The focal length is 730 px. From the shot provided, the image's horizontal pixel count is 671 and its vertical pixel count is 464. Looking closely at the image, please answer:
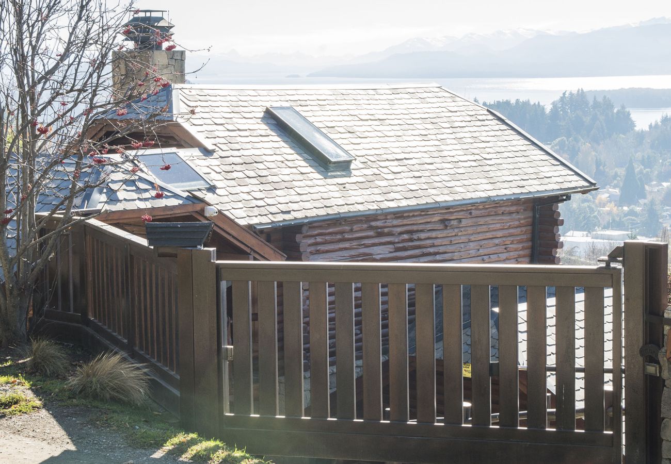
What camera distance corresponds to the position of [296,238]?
490 inches

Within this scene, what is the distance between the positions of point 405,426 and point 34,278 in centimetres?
364

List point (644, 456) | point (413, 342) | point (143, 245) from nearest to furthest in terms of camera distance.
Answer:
point (644, 456)
point (143, 245)
point (413, 342)

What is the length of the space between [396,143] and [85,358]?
10767 mm

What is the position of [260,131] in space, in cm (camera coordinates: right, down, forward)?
(-149, -199, 1443)

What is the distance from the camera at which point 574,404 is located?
13.2ft

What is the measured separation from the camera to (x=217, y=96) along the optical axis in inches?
604

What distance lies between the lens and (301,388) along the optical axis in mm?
4246

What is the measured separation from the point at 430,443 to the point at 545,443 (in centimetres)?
63

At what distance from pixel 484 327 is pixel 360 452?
3.39ft

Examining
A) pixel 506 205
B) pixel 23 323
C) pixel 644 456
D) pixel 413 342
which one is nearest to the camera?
pixel 644 456

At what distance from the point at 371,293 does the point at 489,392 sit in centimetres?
86

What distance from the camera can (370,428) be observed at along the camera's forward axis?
4195 millimetres

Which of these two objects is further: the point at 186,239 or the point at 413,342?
the point at 413,342

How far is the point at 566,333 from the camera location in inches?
158

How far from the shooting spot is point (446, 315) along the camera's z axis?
13.4ft

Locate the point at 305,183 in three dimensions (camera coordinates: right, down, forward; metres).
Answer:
(-0.53, -0.87, 13.14)

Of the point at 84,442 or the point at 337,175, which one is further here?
the point at 337,175

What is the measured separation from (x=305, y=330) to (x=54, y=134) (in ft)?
20.9

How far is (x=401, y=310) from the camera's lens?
4102 millimetres

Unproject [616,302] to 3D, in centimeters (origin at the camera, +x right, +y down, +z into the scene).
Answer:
(153, 38, 397)

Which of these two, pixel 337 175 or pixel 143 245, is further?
pixel 337 175

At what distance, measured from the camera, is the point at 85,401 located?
4730mm
